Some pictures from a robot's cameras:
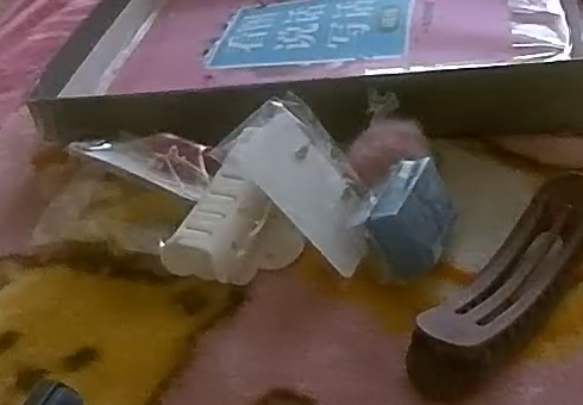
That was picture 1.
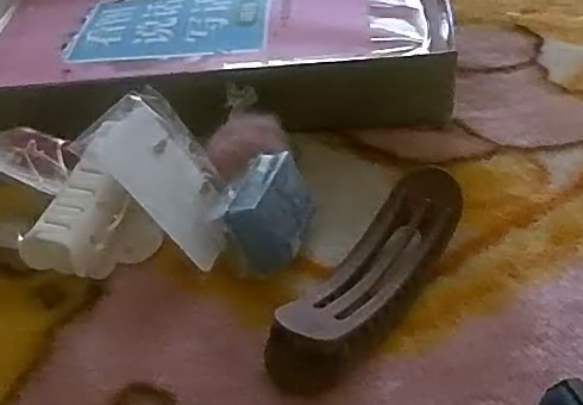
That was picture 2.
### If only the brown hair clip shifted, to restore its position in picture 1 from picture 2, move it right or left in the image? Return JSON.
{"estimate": "right"}

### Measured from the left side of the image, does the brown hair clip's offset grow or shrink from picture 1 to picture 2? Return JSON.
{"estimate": "shrink"}

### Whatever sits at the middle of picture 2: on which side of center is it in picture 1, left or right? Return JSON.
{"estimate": "right"}

